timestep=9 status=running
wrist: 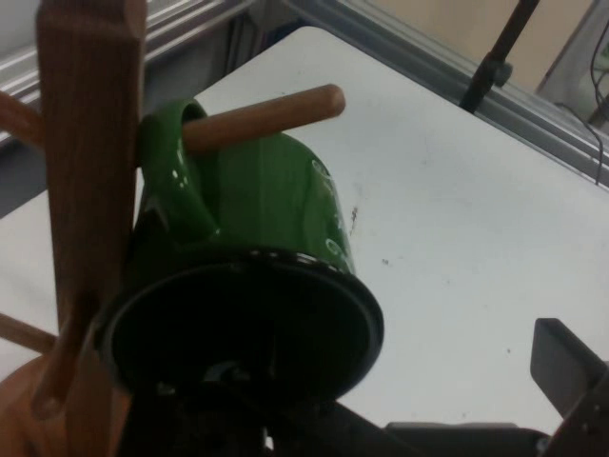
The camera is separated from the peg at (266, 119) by 16.0 cm.
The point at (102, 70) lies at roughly 13.9 cm from the camera.
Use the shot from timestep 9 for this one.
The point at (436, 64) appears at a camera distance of 92.5 cm.
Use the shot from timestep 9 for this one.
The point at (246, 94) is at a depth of 66.6 cm.
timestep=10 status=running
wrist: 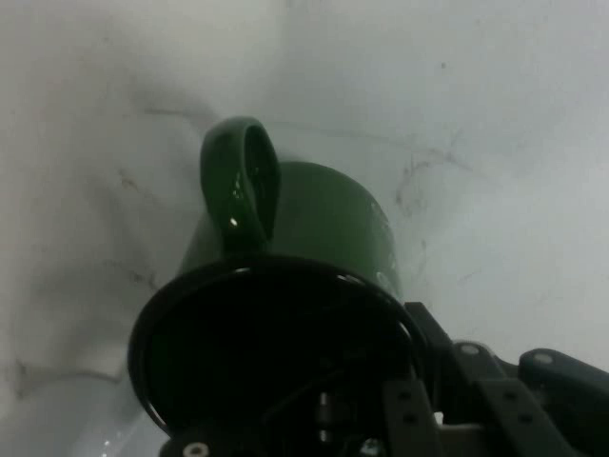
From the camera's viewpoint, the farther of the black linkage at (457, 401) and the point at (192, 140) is the point at (192, 140).
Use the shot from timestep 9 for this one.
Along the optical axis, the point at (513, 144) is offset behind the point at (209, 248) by 58.6 cm.
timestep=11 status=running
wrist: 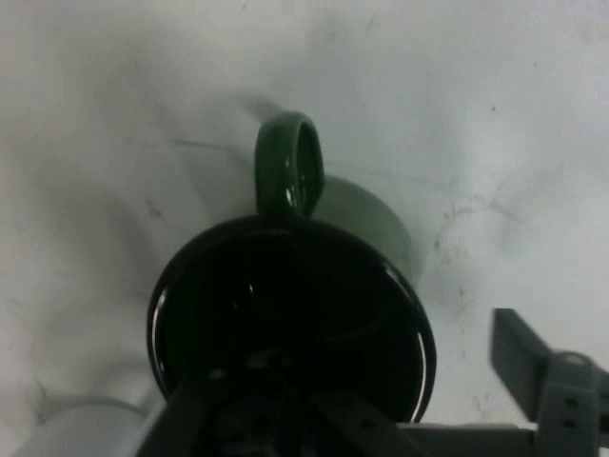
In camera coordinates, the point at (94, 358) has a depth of 29.5 cm.
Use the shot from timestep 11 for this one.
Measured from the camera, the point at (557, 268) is 23.8 cm away.
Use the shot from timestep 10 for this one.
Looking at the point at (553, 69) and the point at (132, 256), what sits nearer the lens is the point at (553, 69).
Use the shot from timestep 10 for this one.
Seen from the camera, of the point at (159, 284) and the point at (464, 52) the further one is the point at (159, 284).
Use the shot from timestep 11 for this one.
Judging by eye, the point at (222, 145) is 24.7 cm from the camera.
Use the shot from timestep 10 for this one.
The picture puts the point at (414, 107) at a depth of 24.4 cm.
